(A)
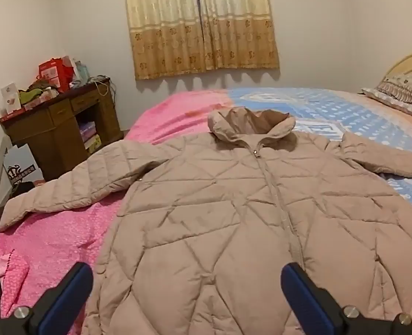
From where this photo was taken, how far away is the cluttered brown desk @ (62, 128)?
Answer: The z-distance from the camera to the cluttered brown desk @ (62, 128) is 4.6 ft.
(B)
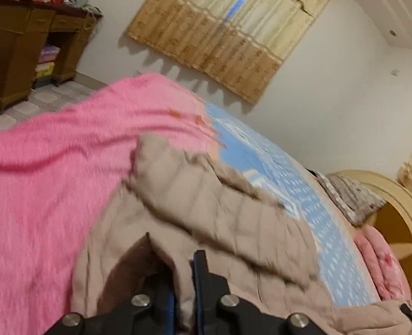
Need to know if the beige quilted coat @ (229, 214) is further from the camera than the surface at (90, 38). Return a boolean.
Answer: False
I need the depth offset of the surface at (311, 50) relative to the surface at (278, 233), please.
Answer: The distance from the camera to the surface at (311, 50) minus the distance to the surface at (278, 233) comes out to 4.9 ft.
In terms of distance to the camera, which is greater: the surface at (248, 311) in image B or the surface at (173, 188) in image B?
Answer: As for the surface at (248, 311) in image B and the surface at (173, 188) in image B, the farther away is the surface at (173, 188) in image B.
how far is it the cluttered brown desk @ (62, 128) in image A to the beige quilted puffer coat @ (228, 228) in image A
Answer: The vector from the cluttered brown desk @ (62, 128) in image A to the beige quilted puffer coat @ (228, 228) in image A has a length of 5.3 ft.
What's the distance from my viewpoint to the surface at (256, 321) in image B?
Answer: The depth at the surface at (256, 321) in image B is 0.2 ft.
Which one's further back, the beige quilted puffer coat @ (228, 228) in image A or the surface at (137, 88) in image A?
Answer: Between the beige quilted puffer coat @ (228, 228) in image A and the surface at (137, 88) in image A, the more distant from the lens is the surface at (137, 88) in image A.
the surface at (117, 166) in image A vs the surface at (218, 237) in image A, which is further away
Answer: Between the surface at (117, 166) in image A and the surface at (218, 237) in image A, the greater distance from the camera belongs to the surface at (117, 166) in image A.
